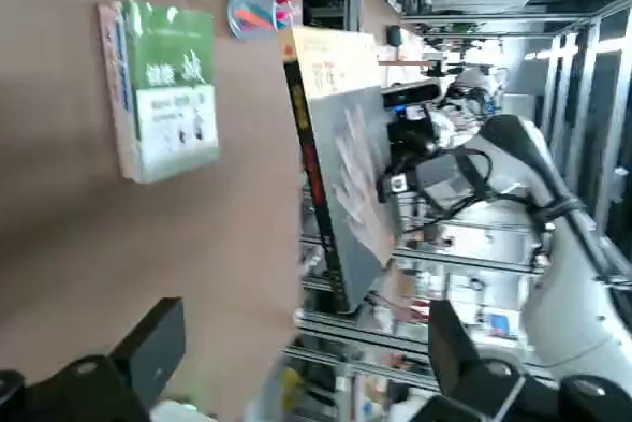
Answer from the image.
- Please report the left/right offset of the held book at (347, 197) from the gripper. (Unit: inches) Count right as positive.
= 0.7
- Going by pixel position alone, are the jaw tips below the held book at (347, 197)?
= yes
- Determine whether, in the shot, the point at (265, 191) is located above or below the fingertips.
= above
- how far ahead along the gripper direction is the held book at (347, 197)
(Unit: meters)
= 0.225
